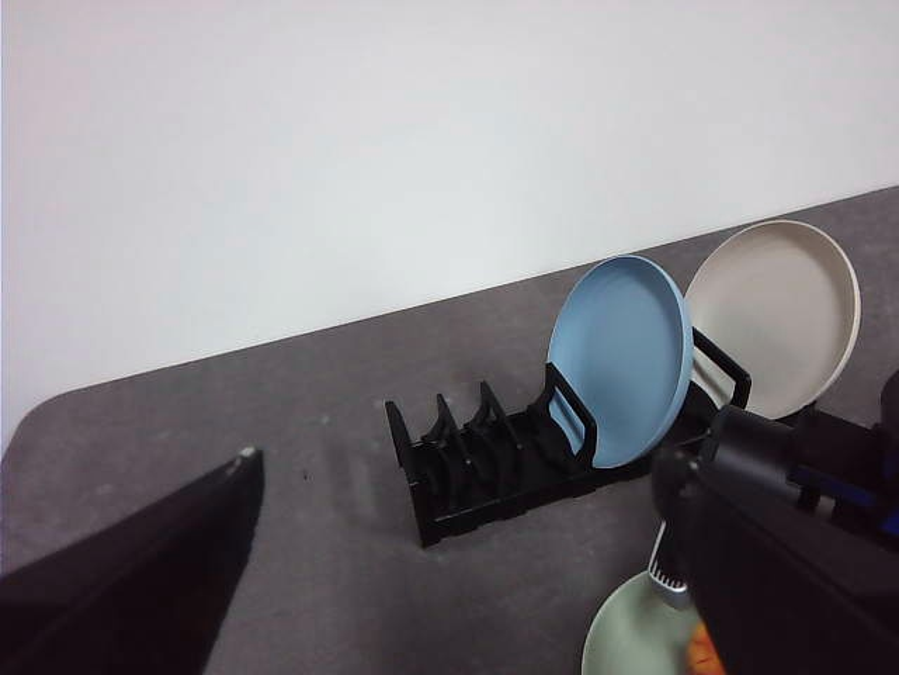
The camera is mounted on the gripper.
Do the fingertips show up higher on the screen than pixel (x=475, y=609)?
yes
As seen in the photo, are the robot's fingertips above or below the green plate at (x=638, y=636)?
above
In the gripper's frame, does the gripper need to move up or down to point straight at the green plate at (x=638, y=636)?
down
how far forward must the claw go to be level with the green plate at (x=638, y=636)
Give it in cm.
25.4 cm
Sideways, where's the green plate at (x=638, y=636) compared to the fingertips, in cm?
right: 13.2 cm
